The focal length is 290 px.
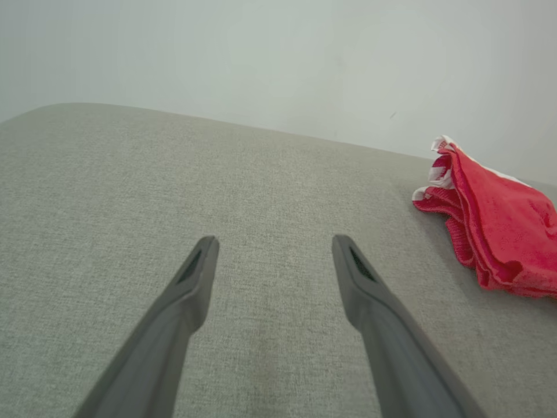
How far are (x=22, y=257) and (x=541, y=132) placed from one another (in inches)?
39.33

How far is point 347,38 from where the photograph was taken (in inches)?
22.22

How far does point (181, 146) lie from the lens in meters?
0.310

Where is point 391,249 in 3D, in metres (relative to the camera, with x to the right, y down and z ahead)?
(0.090, 0.033, 0.232)

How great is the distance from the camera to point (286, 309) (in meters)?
0.177

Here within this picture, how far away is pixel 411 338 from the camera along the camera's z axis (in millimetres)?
64

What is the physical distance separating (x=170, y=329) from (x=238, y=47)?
62.1cm

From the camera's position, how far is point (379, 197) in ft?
0.945

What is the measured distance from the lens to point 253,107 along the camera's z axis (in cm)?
64.6

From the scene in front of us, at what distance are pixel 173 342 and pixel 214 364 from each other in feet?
0.324

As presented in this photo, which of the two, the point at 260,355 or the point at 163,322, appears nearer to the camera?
the point at 163,322

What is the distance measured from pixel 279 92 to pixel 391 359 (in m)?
0.636

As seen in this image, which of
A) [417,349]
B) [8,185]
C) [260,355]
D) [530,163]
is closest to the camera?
[417,349]

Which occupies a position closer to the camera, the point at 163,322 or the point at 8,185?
the point at 163,322

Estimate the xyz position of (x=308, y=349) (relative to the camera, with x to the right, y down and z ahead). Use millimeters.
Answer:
(17, 79, 162)

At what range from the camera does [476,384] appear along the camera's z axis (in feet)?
0.545

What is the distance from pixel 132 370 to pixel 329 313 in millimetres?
142

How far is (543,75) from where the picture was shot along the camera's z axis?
0.620 metres

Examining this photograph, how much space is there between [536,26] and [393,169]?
55.3 centimetres

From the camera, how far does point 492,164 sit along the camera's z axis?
29.50 inches

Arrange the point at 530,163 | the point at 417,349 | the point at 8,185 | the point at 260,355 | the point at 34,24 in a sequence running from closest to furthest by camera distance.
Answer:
the point at 417,349
the point at 260,355
the point at 8,185
the point at 34,24
the point at 530,163

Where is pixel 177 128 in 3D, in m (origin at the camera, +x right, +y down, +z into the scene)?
(-0.128, -0.103, 0.354)

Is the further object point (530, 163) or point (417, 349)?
point (530, 163)
